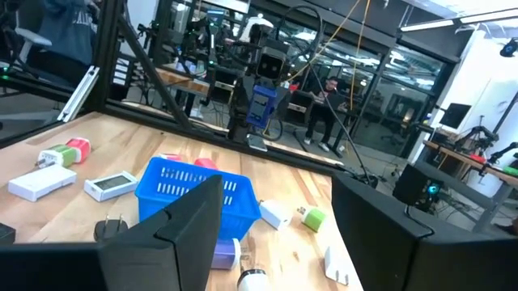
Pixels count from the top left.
(1) How far ahead of your fingertips is the blue basket at pixel x=171, y=177, counting only the way the gripper faces? (in cm)
Solution: In the gripper's forward direction, the gap from the tips to the blue basket at pixel x=171, y=177 measures 26.0 cm.
(2) The blue basket at pixel x=171, y=177, left or right of the fingertips, and how much? (in cm)
Solution: The left/right displacement of the blue basket at pixel x=171, y=177 relative to the tool tip is 14.2 cm to the left.
